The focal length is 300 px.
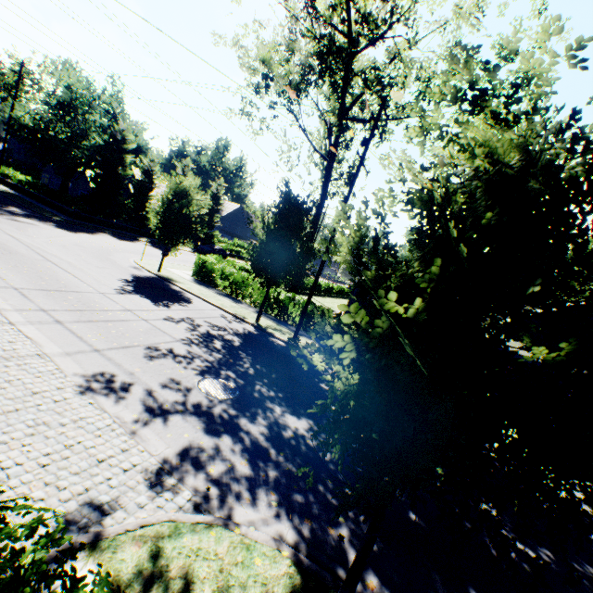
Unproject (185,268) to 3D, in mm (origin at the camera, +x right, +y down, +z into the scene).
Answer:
(-8962, -2287, 24000)

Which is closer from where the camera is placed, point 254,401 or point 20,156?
point 254,401

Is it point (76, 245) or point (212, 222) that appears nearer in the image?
point (76, 245)

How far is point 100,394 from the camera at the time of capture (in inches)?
243

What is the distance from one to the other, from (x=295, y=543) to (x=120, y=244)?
26.0 m

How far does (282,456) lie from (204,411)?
6.69ft

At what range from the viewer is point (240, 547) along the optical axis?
13.4 ft

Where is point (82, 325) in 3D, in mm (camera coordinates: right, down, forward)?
(-6303, 861, 8750)

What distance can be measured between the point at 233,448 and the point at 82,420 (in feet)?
9.17

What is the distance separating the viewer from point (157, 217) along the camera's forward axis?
18.5 metres

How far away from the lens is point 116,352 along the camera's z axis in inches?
314

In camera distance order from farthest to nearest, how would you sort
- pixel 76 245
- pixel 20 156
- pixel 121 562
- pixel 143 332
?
pixel 20 156 > pixel 76 245 > pixel 143 332 > pixel 121 562

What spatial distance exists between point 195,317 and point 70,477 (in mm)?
9289

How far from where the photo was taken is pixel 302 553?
4.43m

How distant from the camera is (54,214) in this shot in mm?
26438

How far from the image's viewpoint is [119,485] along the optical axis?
4.39 metres

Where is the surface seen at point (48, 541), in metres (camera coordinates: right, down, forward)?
(-1.60, 1.58, 1.91)

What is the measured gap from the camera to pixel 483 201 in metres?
2.45

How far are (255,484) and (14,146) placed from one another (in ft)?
239

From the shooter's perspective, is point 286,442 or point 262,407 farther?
point 262,407

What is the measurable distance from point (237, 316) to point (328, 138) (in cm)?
1514

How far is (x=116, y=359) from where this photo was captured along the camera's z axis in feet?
25.0

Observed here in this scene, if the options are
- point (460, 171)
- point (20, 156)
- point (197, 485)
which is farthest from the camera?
point (20, 156)
